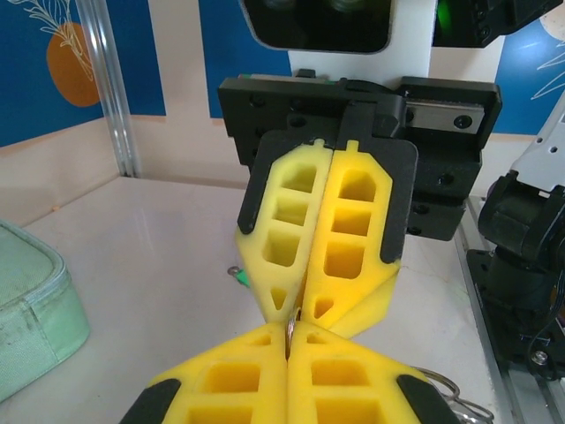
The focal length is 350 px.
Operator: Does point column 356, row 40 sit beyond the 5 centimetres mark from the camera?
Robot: Yes
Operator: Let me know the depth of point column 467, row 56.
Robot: 56.9 centimetres
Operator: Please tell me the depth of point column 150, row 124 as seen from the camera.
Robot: 80.7 centimetres
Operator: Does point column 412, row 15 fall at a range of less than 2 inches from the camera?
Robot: No
